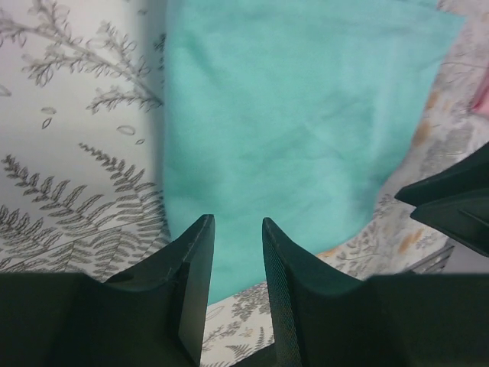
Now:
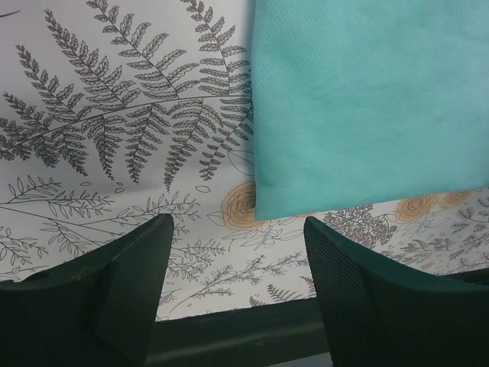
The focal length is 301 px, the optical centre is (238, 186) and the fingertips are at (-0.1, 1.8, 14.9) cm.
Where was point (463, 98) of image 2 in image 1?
[317, 191]
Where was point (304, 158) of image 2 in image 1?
[216, 259]
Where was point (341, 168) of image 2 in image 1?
[246, 258]
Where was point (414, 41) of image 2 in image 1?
[278, 167]
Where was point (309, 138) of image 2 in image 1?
[218, 243]
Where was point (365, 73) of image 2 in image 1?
[250, 192]
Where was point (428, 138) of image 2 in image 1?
[301, 221]
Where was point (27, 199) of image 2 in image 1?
out of view
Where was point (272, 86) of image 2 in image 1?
[184, 216]
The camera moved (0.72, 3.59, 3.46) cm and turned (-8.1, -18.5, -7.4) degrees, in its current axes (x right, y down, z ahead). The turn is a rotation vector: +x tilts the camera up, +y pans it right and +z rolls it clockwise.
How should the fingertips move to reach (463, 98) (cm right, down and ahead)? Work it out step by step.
Same point in image 1: (317, 191)
Lens distortion: small
Without the rotation = (317, 191) rotated by (8.1, 18.5, 7.4) degrees = (437, 164)
Disparity in y = 164 - 98 = 66 px
Pixels from centre = 164 - 186 = -22 px
Depth = (focal length * move down - pixels from centre * move ahead) / disparity = (301 * 3.59 - (-22) * 3.46) / 66 = (1080.59 - (-76.12)) / 66 = 1156.71 / 66 = 17.5 cm
Right of the camera ≈ 13.3 cm
Down from the camera ≈ -5.2 cm
Offset = (right, down, depth) - fingertips = (13.3, -5.2, 17.5) - (-0.1, 1.8, 14.9) = (13.4, -7.0, 2.6) cm
Between the fingers? no
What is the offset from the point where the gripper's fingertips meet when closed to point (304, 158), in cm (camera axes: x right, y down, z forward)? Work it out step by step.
Same point in image 1: (216, 259)
Lens distortion: small
Without the rotation = (216, 259) rotated by (8.1, 18.5, 7.4) degrees = (307, 219)
Disparity in y = 219 - 158 = 61 px
Pixels from centre = 219 - 186 = 33 px
Depth = (focal length * move down - pixels from centre * move ahead) / disparity = (301 * 3.59 - 33 * 3.46) / 61 = (1080.59 - 114.18) / 61 = 966.41 / 61 = 15.8 cm
Right of the camera = (x - centre x) * depth / focal length = (304 - 238) * 15.8 / 301 = 3.5 cm
Down from the camera = (y - centre y) * depth / focal length = (158 - 186) * 15.8 / 301 = -1.5 cm
Offset = (right, down, depth) - fingertips = (3.5, -1.5, 15.8) - (-0.1, 1.8, 14.9) = (3.6, -3.3, 0.9) cm
Between the fingers? no
